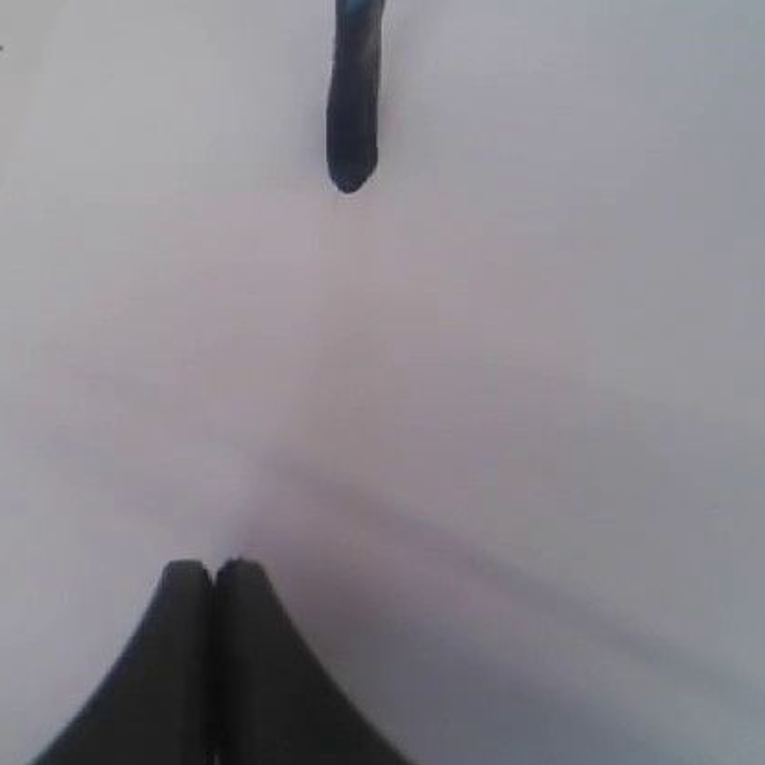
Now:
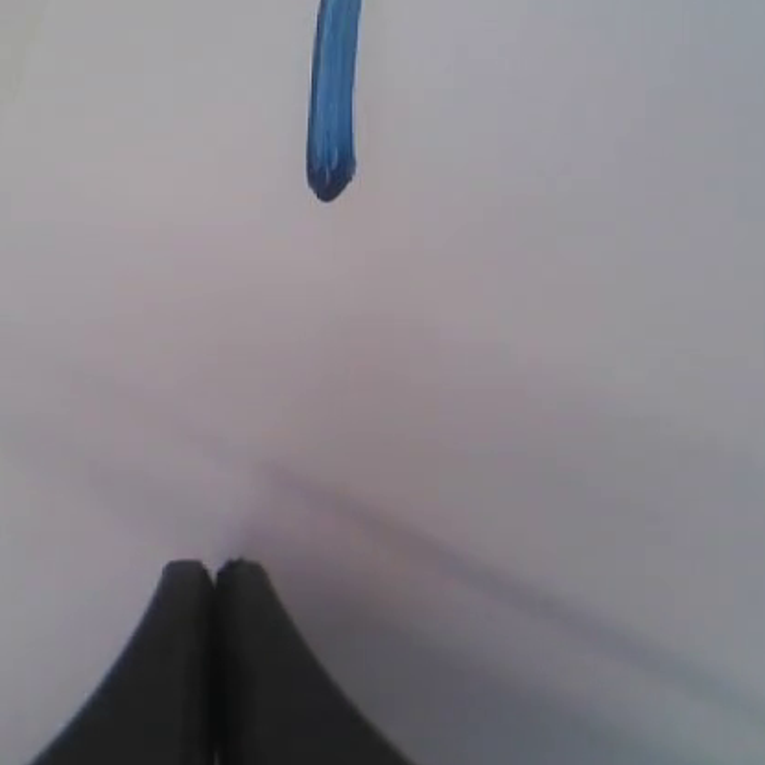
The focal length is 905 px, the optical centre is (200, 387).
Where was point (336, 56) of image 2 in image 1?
[356, 49]
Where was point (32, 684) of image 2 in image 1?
[46, 678]
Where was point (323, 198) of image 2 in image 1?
[342, 193]
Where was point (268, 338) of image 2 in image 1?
[285, 333]
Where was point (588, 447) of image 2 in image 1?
[609, 447]
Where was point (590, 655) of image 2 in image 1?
[609, 657]
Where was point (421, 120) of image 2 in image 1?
[441, 115]
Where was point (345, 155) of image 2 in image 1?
[365, 150]
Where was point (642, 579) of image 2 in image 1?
[663, 581]
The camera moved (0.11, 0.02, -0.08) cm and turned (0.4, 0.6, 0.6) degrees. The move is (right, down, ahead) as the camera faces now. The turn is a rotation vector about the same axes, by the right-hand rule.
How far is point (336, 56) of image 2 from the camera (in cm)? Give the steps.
Same point in image 1: (356, 49)
Lens distortion: small
Without the rotation = (356, 49) rotated by (-0.4, -0.6, -0.6) degrees = (342, 55)
Parallax in x = 342 − 336 = 6 px, too small to triangulate
Depth by eye ≈ 19.1 cm
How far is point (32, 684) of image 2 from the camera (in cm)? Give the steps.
Same point in image 1: (46, 678)
Lens distortion: small
Without the rotation = (46, 678) rotated by (-0.4, -0.6, -0.6) degrees = (39, 687)
Parallax in x = 39 − 32 = 7 px, too small to triangulate
Depth by eye ≈ 13.3 cm
